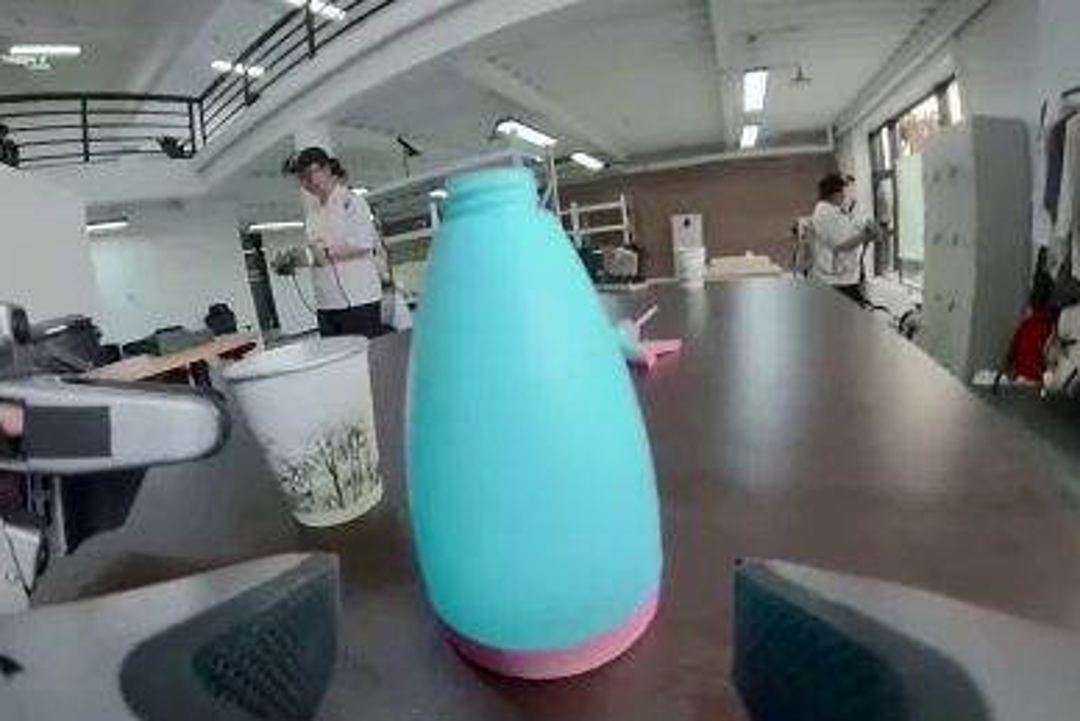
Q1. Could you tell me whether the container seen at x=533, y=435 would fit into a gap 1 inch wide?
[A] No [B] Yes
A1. A

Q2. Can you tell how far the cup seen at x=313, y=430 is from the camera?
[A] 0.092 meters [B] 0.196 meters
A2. B

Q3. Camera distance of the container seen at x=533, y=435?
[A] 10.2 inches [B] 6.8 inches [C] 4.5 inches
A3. C

